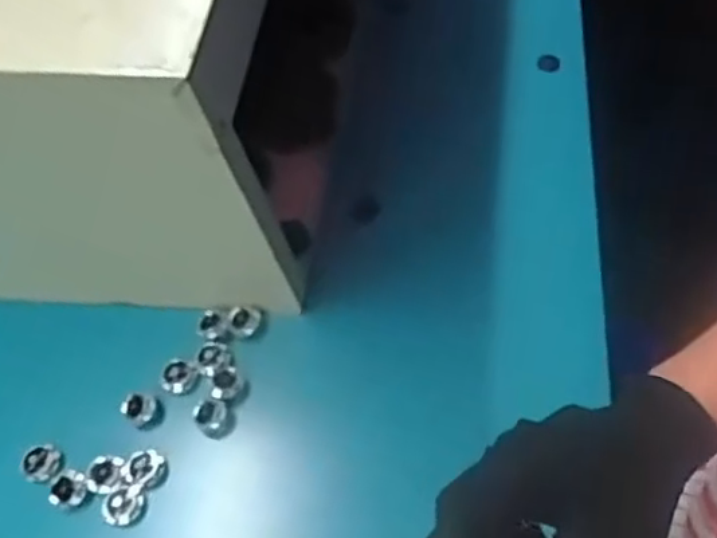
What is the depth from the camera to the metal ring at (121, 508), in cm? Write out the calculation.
Opposite edges: (100, 507), (147, 507)
True size parallel to the image plane ≈ 3.2 cm
Size in pixels = 147 - 100 = 47 px
Focal length ≈ 780 px
Distance = focal length × true size / size in pixels = 780 × 3.2 / 47 = 53.1 cm
